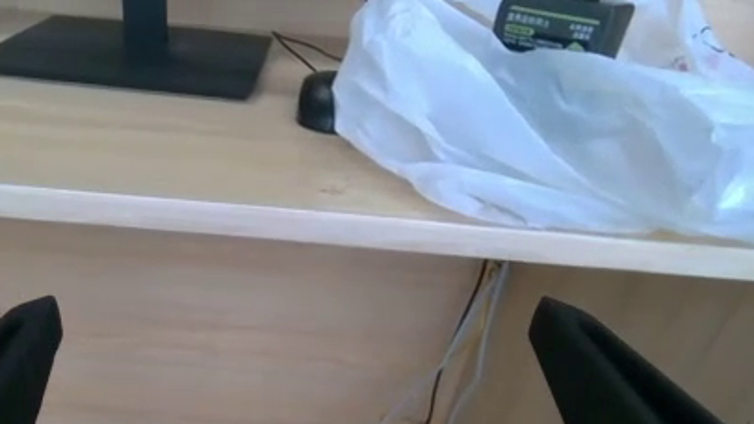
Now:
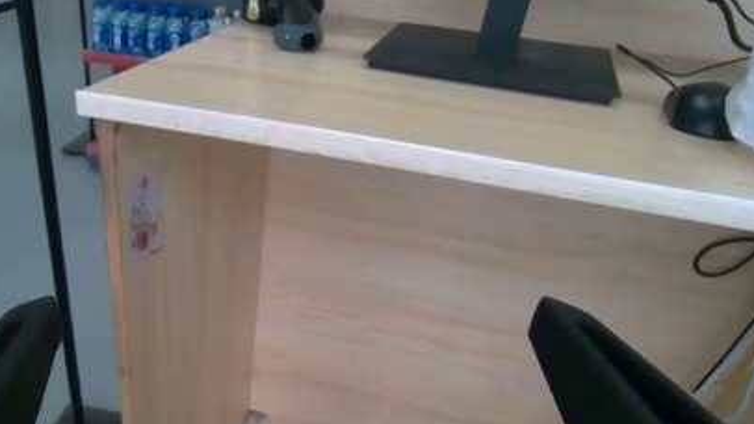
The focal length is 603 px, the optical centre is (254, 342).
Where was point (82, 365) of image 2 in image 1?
out of view
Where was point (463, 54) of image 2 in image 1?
[105, 52]
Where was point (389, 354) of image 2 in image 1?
[154, 368]
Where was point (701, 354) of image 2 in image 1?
[441, 324]
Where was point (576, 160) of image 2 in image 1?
[141, 179]
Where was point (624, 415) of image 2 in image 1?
on the gripper
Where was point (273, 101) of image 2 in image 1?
out of view
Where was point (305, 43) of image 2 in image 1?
out of view
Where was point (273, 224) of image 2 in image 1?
out of view
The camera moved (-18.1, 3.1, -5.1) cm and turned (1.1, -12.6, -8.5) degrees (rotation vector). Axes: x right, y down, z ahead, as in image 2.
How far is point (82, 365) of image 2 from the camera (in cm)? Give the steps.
Same point in image 1: out of view, so can't triangulate
Estimated depth ≈ 163.4 cm
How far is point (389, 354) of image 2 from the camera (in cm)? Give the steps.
Same point in image 1: (154, 368)
Lens distortion: small
Corrected for the turn = (154, 368) rotated by (-1.1, 12.6, 8.5) degrees = (283, 374)
Shift in x = 283 - 389 = -106 px
Pixels from centre = 283 - 254 = 29 px
Depth = (focal length * move right - pixels from centre * move ahead) / shift = (603 * (-18.1) - 29 * (-5.1)) / (-106) = (-10914.3 - (-147.9)) / (-106) = -10766.4 / (-106) = 101.6 cm
